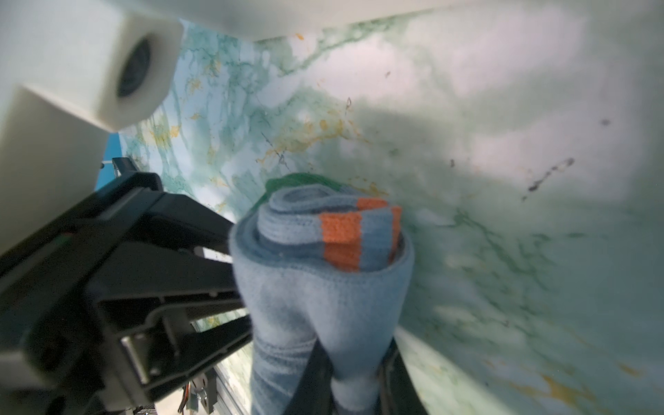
So how far away from us is pixel (464, 334) in this picture in millimetres? The depth is 88 millimetres.
dist pixel (577, 263) to pixel (573, 105) in millimetres? Estimated: 40 millimetres.
Say whether pixel (577, 263) is located less than 30 millimetres from the camera that shot this. (Y/N) N
